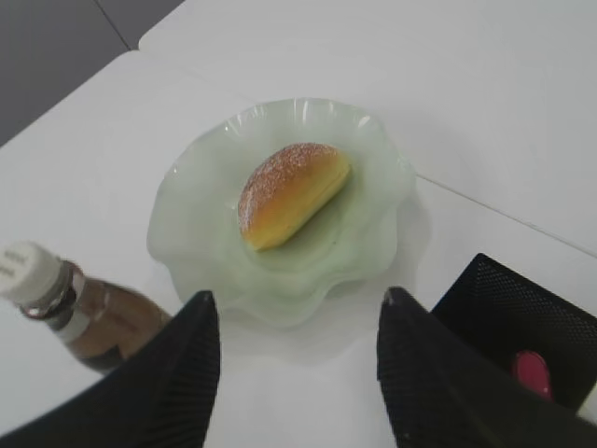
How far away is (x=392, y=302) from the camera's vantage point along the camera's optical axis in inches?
4.22

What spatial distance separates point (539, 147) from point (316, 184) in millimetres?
194

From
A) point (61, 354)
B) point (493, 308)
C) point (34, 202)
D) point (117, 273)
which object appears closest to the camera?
point (493, 308)

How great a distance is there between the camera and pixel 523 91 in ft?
1.416

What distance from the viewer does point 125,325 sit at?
0.973ft

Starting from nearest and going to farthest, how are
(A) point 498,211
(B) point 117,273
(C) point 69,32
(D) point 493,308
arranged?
(D) point 493,308 < (A) point 498,211 < (B) point 117,273 < (C) point 69,32

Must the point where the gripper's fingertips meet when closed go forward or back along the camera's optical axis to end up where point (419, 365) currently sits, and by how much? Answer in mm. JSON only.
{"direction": "back", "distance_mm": 33}

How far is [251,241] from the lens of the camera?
1.217 feet

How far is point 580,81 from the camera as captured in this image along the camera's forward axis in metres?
0.420

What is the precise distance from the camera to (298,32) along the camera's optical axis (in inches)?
22.97

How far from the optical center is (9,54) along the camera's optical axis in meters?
0.858

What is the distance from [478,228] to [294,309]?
0.527 ft

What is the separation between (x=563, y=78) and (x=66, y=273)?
43.9 centimetres

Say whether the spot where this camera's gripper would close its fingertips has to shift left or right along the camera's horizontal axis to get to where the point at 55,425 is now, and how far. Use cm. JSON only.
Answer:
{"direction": "left", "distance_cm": 3.3}

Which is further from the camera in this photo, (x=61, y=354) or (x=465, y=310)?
(x=61, y=354)

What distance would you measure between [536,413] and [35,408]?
0.424 metres

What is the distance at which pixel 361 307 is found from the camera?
354 mm

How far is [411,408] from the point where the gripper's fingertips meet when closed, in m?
0.040

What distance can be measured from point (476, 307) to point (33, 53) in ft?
3.085

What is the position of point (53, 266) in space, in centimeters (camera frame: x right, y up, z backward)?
(-13.1, -3.2, -24.5)

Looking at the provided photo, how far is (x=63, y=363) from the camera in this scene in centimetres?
39.7

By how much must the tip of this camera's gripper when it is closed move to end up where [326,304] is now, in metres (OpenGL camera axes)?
(0.022, -0.053, -0.242)

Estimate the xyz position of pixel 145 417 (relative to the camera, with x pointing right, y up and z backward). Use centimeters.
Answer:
(-2.2, -3.1, -6.7)

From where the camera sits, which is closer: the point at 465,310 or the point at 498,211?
the point at 465,310

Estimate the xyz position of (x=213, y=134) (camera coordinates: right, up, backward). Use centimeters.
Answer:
(-8.4, 6.9, -43.9)

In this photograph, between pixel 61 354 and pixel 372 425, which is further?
pixel 61 354

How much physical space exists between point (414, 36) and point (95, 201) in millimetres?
399
